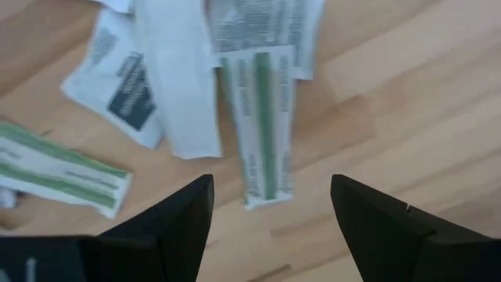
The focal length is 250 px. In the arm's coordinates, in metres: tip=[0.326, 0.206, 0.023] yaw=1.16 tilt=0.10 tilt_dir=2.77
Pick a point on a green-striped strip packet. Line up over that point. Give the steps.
Green-striped strip packet: pixel (263, 134)
Spot straight below the gripper: (271, 163)
Gap right in the image ≈ -0.005 m
Gap up in the image ≈ 0.016 m
Image right, in the arm's axes = (cos(yaw), sin(yaw)) = (cos(1.16), sin(1.16)) = (0.399, 0.917)
Image up, in the arm's axes = (-sin(yaw), cos(yaw)) = (-0.917, 0.399)
Move = gap right · image right + gap up · image up = -0.005 · (0.399, 0.917) + 0.016 · (-0.917, 0.399) = (-0.017, 0.002) m
Target = tip + move = (0.326, 0.206) + (-0.017, 0.002) = (0.309, 0.208) m
Distance to move = √((-0.017)² + 0.002²) = 0.017 m
Lined up to begin with (within 0.02 m)? 0.017 < 0.02, so yes
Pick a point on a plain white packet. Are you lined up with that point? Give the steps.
Plain white packet: pixel (179, 86)
Spot straight below the gripper: (271, 163)
Gap right in the image ≈ -0.048 m
Gap up in the image ≈ 0.041 m
Image right, in the arm's axes = (cos(yaw), sin(yaw)) = (cos(1.16), sin(1.16)) = (0.399, 0.917)
Image up, in the arm's axes = (-sin(yaw), cos(yaw)) = (-0.917, 0.399)
Move = gap right · image right + gap up · image up = -0.048 · (0.399, 0.917) + 0.041 · (-0.917, 0.399) = (-0.057, -0.028) m
Target = tip + move = (0.326, 0.206) + (-0.057, -0.028) = (0.269, 0.178) m
Distance to move = √((-0.057)² + (-0.028)²) = 0.064 m
Lined up (within 0.02 m)? 0.064 ≥ 0.02, so no
